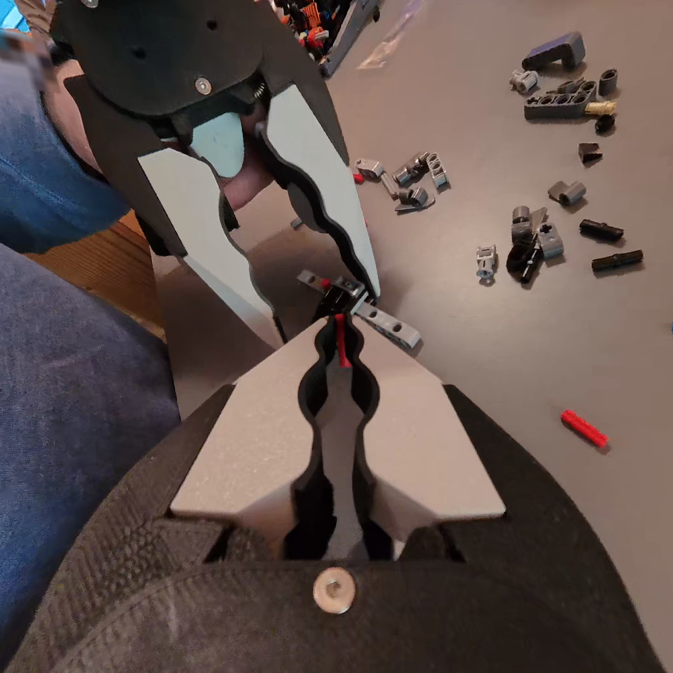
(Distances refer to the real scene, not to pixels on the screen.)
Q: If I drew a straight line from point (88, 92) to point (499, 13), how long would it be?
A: 27.4 centimetres
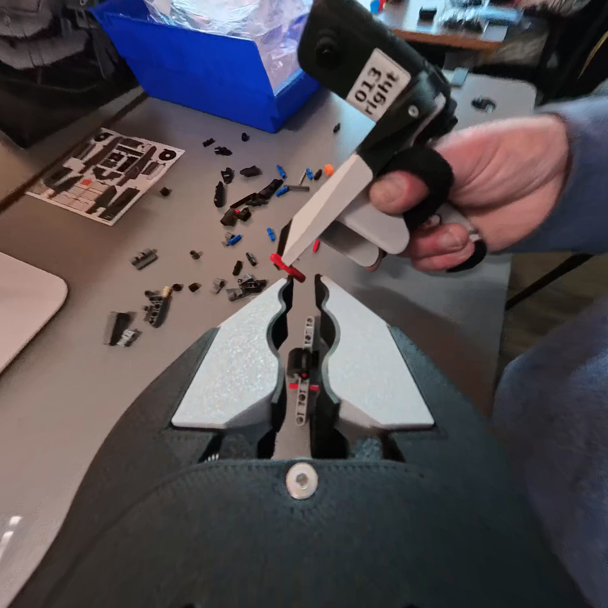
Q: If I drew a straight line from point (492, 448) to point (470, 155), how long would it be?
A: 15.4 centimetres
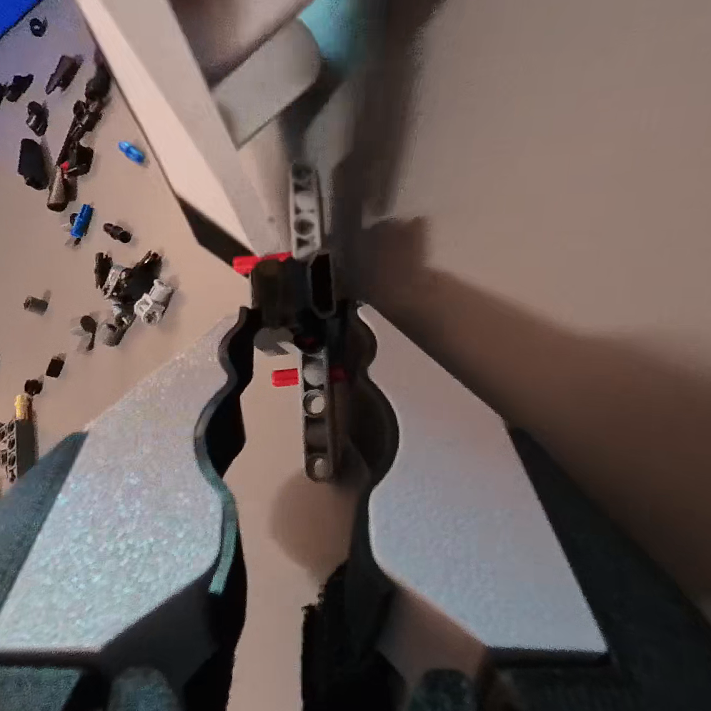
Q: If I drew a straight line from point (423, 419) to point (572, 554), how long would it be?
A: 3.1 centimetres
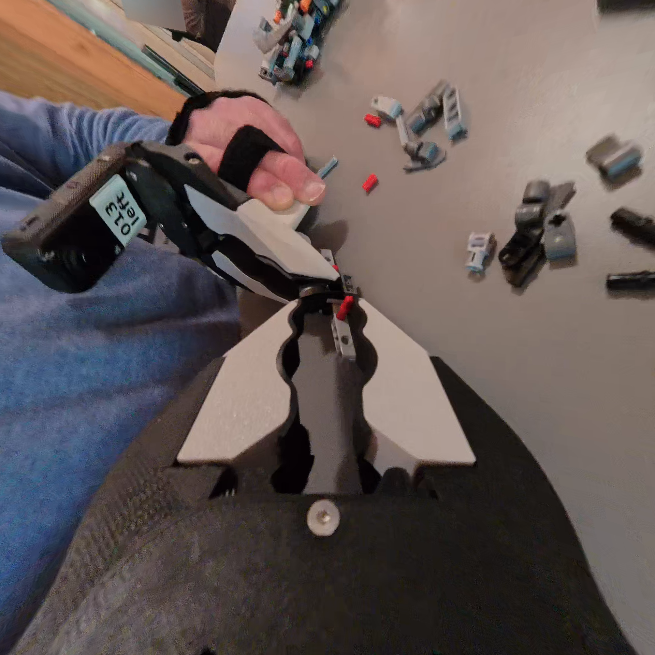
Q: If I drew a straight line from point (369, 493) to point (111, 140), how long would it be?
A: 43.2 centimetres
